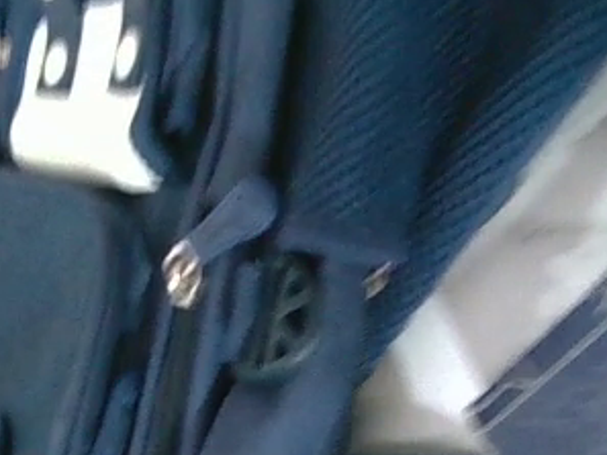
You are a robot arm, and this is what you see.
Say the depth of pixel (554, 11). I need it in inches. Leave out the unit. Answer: 7.2
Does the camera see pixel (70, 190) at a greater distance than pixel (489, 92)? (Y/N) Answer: Y
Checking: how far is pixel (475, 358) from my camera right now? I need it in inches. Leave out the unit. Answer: 8.4
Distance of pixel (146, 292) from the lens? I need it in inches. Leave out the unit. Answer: 9.2
